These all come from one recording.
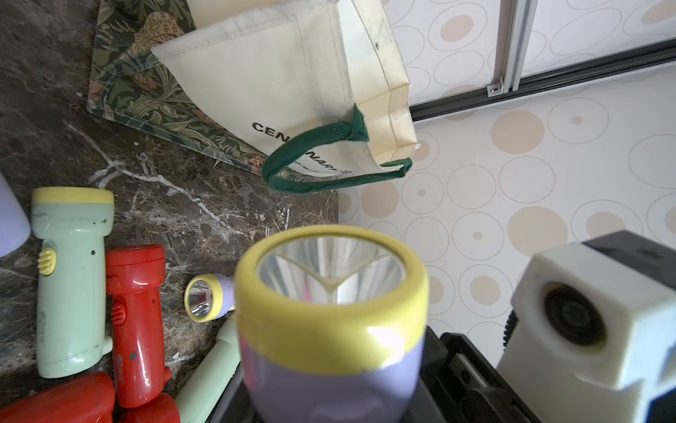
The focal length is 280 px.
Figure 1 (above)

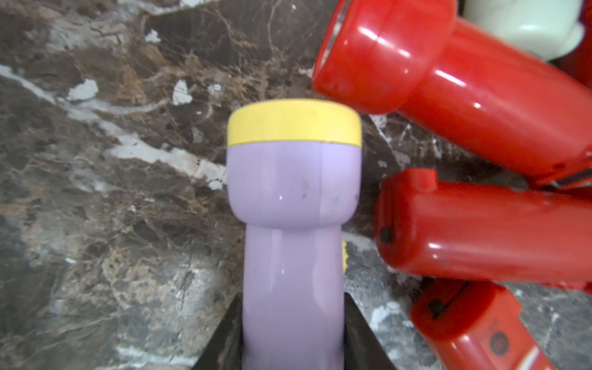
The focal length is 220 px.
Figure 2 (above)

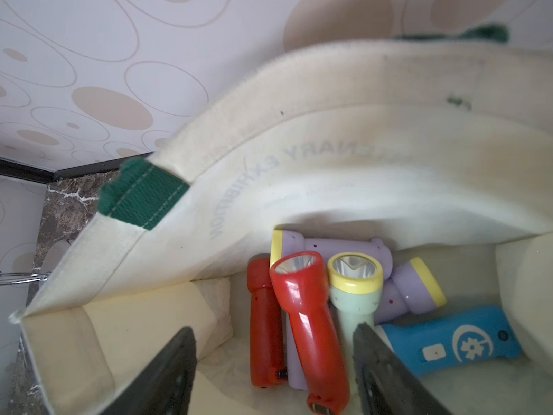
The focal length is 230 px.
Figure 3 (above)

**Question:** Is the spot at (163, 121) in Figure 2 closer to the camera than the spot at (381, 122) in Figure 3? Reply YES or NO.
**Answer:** YES

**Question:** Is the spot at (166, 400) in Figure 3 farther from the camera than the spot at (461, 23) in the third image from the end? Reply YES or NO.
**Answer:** NO

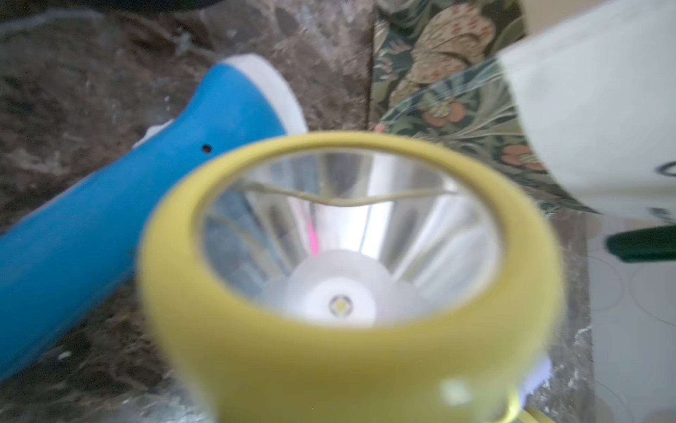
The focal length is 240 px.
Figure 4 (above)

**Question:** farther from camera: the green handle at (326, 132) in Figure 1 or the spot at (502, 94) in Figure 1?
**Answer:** the spot at (502, 94) in Figure 1

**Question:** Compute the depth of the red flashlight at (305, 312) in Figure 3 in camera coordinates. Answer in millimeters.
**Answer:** ~181mm

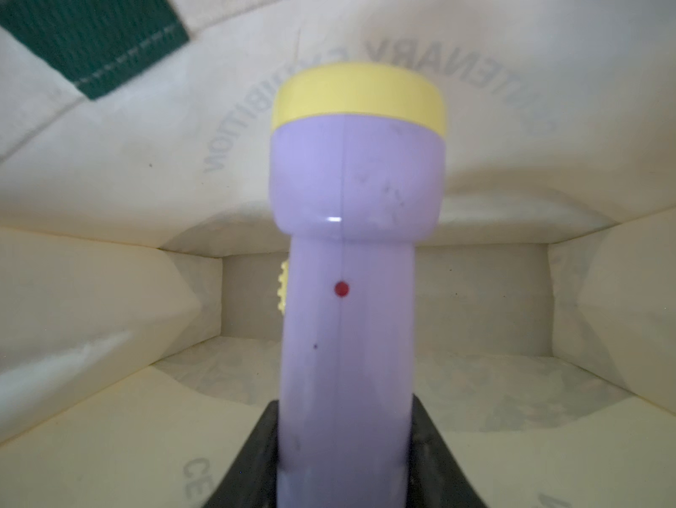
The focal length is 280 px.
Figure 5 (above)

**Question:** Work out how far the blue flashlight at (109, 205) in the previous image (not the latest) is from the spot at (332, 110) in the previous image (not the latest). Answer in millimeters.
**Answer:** ~128mm

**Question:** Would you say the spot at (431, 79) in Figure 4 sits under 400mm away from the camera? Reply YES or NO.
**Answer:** YES

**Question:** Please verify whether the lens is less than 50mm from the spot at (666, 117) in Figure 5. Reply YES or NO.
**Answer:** NO

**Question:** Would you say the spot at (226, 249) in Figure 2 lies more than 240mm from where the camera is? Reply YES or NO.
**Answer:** NO

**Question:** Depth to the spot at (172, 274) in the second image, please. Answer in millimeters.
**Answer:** ~94mm

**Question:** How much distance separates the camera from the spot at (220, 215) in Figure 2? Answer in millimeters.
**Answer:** ~97mm

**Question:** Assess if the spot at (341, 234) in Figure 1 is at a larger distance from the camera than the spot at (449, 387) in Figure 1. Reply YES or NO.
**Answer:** NO

